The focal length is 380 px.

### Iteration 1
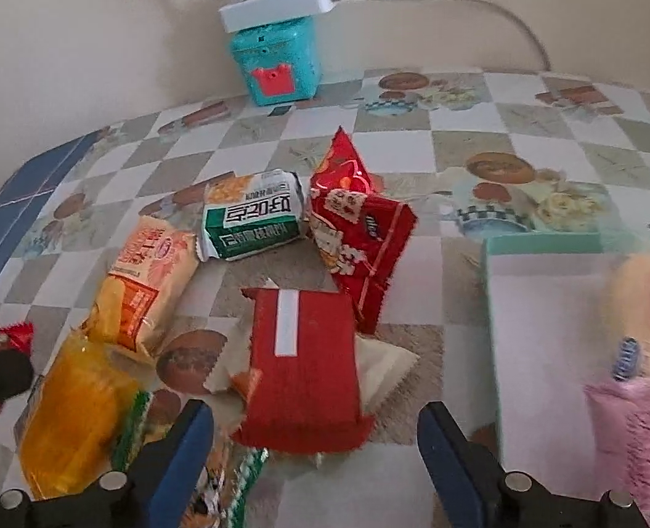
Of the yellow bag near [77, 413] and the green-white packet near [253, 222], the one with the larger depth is the green-white packet.

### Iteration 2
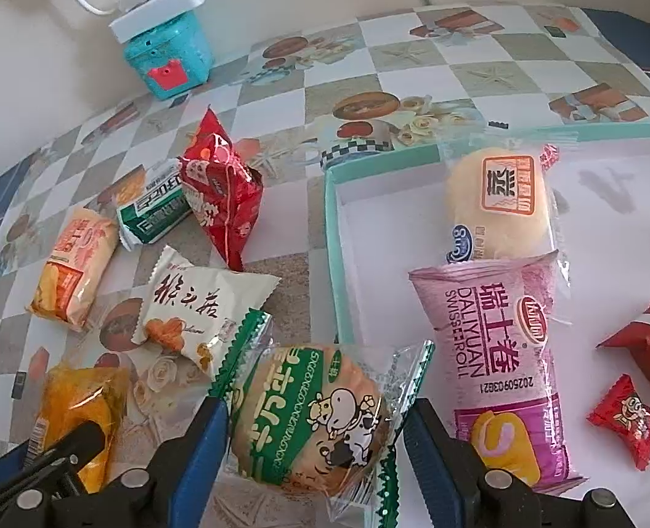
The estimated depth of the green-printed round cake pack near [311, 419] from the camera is 10.5 cm.
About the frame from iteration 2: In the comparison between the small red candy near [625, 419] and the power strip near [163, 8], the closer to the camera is the small red candy.
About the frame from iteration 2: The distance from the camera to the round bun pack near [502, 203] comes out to 15.5 cm.
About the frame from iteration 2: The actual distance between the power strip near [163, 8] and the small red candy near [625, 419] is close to 49.3 cm.
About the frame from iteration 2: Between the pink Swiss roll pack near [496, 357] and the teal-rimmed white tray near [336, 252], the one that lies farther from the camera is the teal-rimmed white tray.
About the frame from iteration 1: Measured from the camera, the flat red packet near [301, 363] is 13.8 cm away.
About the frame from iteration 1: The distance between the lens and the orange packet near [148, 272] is 21.1 cm.
